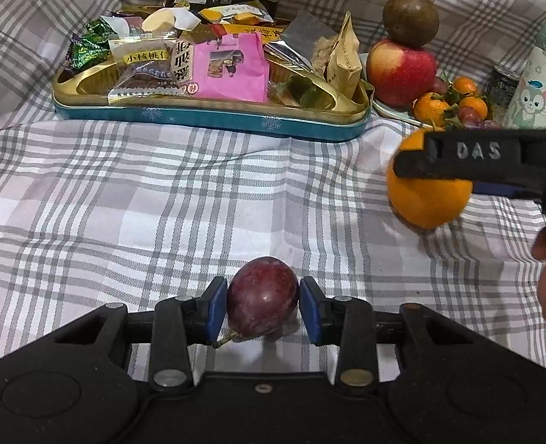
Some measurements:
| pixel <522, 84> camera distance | 11.2 inches |
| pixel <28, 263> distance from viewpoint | 6.5 inches |
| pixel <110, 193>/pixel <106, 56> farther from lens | pixel <106, 56> |
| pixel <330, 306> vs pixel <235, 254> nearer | pixel <330, 306> |
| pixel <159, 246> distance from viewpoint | 7.5 inches |
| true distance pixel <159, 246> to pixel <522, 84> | 17.6 inches |
